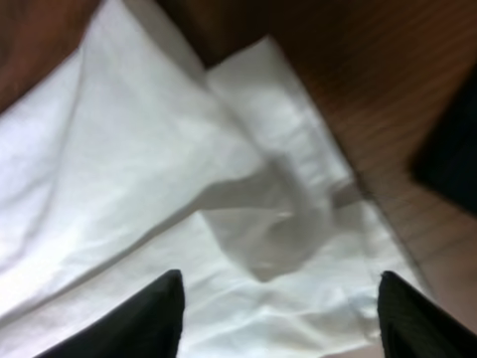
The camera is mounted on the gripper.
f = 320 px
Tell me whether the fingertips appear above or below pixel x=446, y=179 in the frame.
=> below
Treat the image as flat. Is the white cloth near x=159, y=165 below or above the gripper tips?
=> above
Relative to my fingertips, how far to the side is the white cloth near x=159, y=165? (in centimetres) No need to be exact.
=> left by 6 cm
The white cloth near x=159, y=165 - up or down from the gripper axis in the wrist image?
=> up
